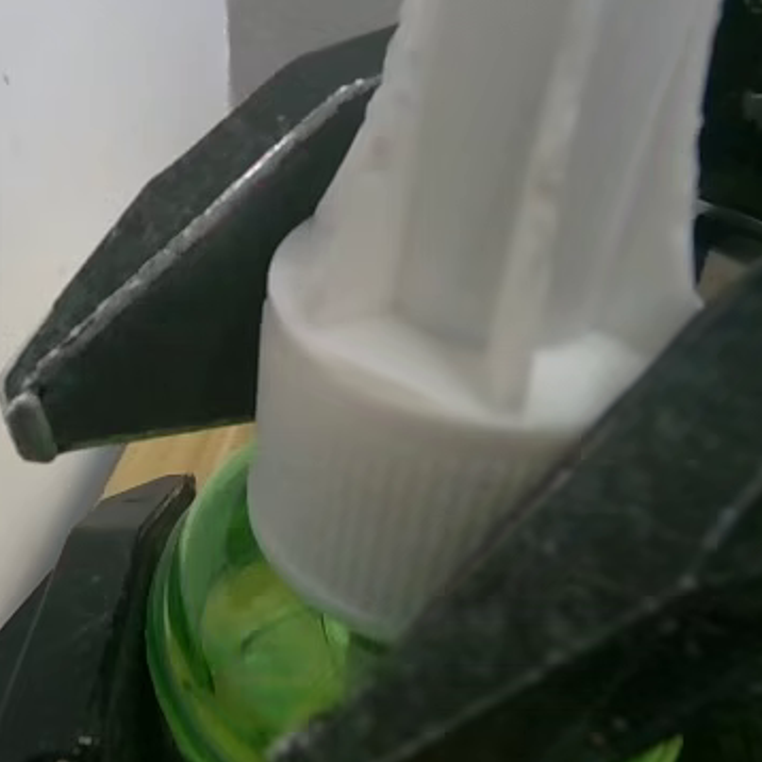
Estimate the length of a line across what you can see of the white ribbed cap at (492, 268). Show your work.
Real size ≈ 2.9 cm
Edges: (287, 242), (692, 294)
Apparent size = sqrt((692 - 287)^2 + (294 - 242)^2) = 408 px
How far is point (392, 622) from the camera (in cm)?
5.6
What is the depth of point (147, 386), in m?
0.065
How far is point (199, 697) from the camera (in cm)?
6.3
